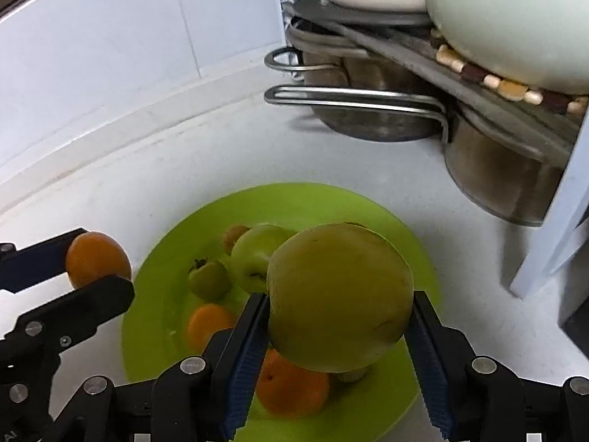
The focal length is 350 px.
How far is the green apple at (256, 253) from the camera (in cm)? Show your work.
Physical size ≈ 4.5 cm
Endpoints: (240, 287), (270, 224)
Apparent size = √((270 - 240)² + (287 - 224)²) = 70 px
Depth = focal length · physical size / apparent size = 350 · 4.5 / 70 = 22.5 cm
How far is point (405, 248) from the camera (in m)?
0.24
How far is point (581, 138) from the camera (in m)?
0.12
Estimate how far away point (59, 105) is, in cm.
33.4
